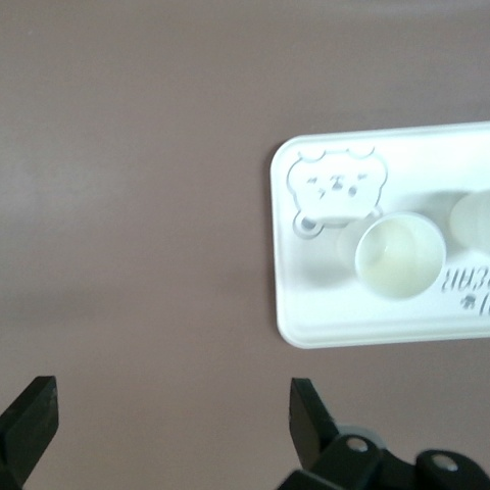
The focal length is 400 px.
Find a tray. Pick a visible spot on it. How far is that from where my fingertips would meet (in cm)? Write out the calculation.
Where the fingertips would meet: pixel (173, 399), depth ≈ 16.4 cm
Tray: pixel (298, 307), depth ≈ 42.7 cm
Forward = object depth − fingertip depth = 42.7 − 16.4 = 26.3 cm
Right of the fingertips ≈ 11.9 cm
Down from the fingertips ≈ 0.1 cm
Straight-line distance = √(forward² + right² + down²) = √(26.3² + 11.9² + 0.1²) = 28.9 cm
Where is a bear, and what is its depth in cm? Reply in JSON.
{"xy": [338, 191], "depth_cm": 40.8}
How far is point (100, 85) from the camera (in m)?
0.402
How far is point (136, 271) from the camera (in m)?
0.430
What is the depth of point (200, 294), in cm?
43.1
